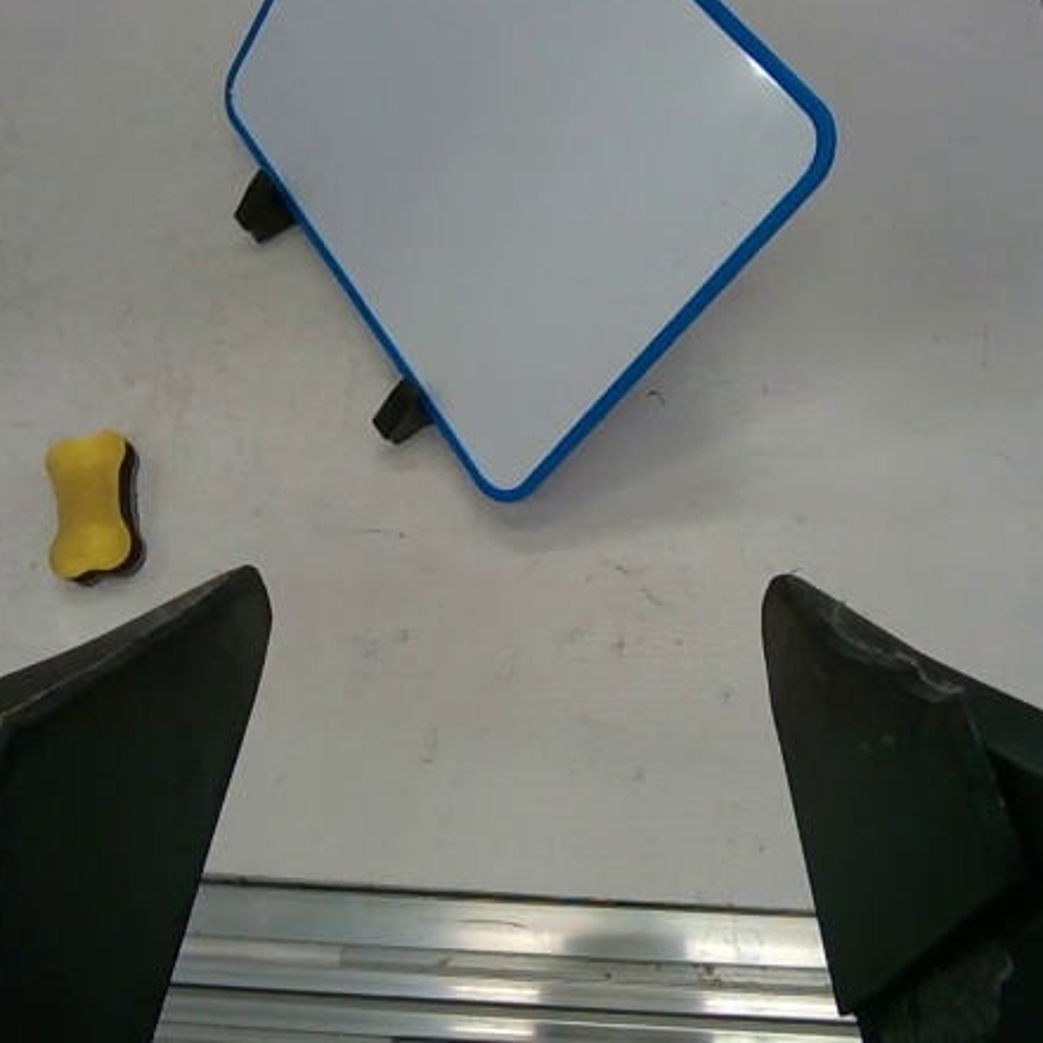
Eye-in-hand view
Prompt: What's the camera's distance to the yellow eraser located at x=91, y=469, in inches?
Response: About 17.6 in.

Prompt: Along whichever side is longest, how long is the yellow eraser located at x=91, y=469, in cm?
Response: About 7.1 cm.

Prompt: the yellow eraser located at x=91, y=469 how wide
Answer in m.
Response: About 0.035 m.

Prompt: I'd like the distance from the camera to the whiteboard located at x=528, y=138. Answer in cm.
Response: About 38.6 cm.

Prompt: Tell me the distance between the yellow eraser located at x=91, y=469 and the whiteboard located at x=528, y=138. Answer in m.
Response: About 0.261 m.

